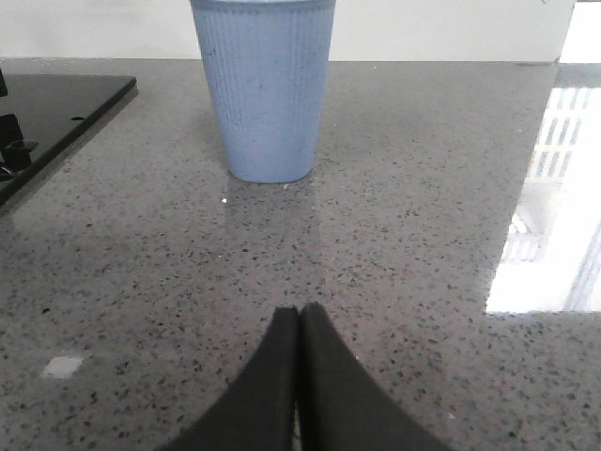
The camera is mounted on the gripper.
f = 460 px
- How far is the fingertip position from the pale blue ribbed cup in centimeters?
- 16.6 cm
